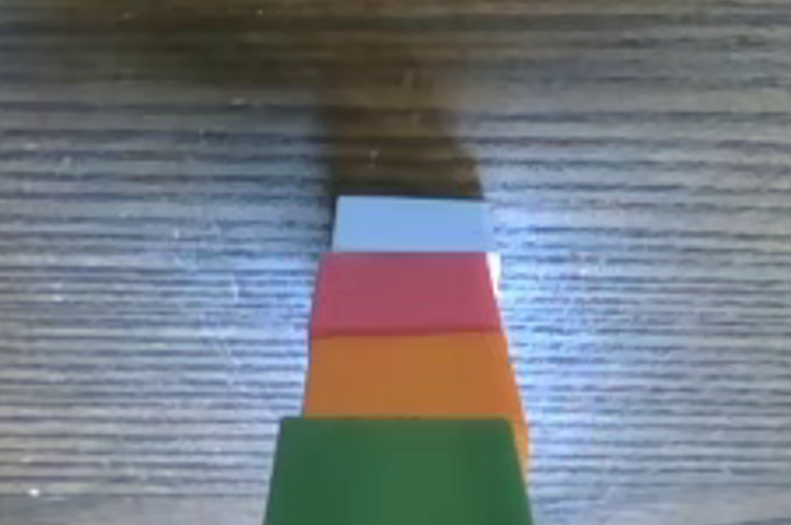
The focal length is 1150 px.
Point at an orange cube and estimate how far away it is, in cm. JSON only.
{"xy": [383, 376], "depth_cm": 13.7}
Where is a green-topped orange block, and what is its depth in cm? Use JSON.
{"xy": [383, 481], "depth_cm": 11.2}
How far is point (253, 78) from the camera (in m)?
0.190
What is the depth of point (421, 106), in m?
0.192
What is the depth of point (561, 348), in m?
0.210
